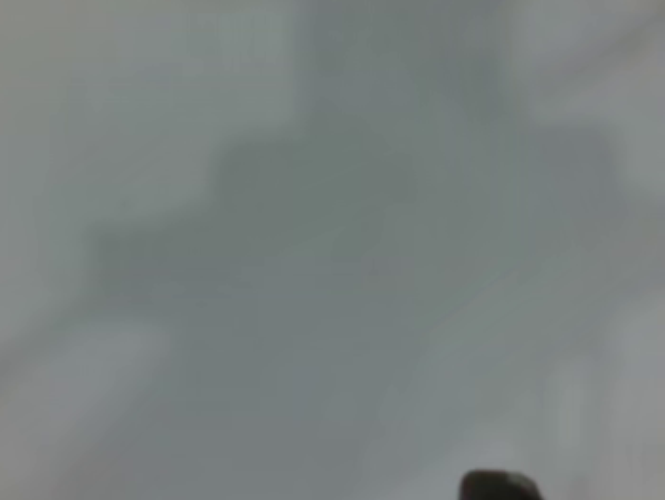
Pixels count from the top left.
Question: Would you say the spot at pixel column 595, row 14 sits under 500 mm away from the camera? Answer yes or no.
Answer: yes

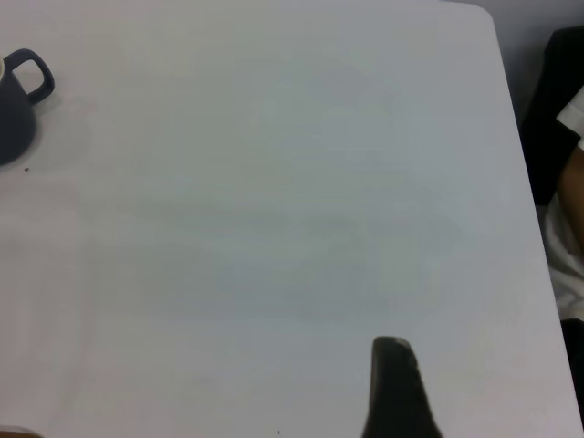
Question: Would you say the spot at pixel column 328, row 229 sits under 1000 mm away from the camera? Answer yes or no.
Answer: yes

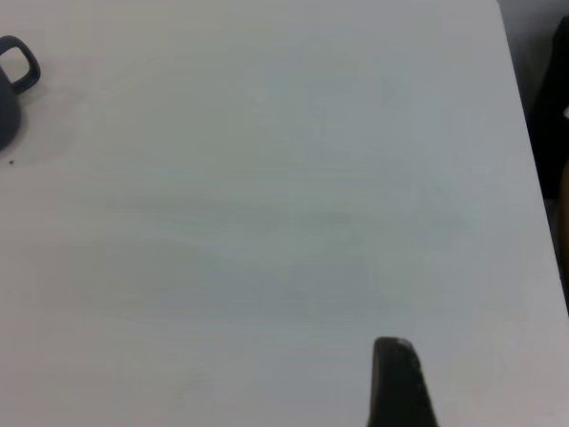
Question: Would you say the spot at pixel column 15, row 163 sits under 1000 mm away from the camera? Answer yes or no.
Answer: yes

